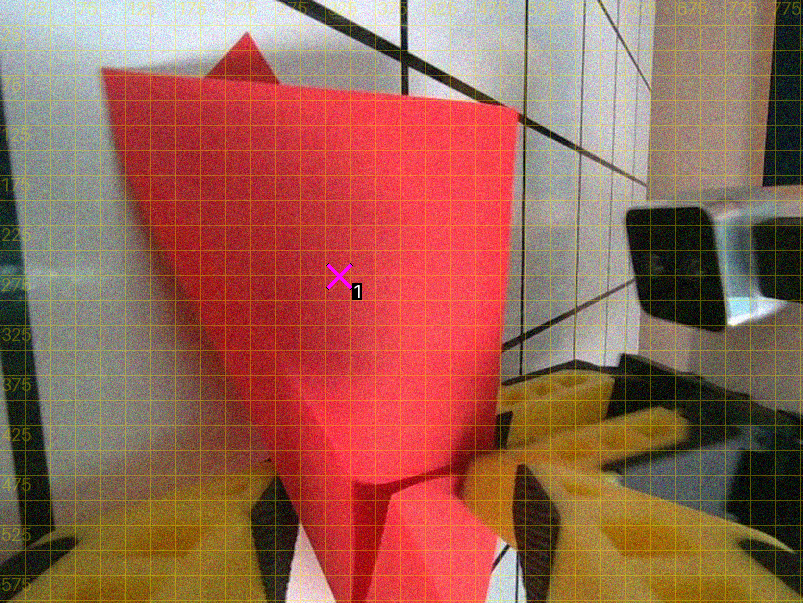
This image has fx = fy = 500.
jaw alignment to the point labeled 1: left 1 centimetre and up 4 centimetres
